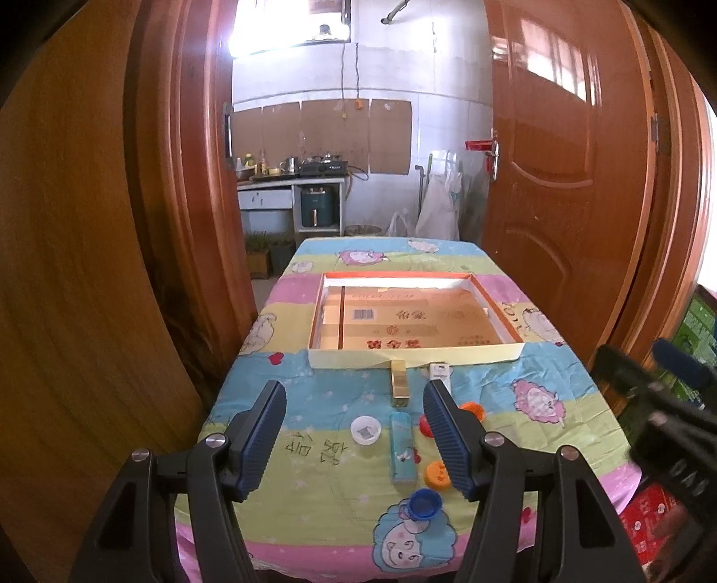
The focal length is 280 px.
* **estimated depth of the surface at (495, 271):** 25 inches
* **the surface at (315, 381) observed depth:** 13 inches
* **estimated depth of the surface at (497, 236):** 42 inches
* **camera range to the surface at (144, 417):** 8 inches
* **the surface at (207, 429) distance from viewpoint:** 10 inches
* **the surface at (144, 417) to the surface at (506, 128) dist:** 53 inches
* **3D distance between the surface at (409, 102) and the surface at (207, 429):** 95 inches
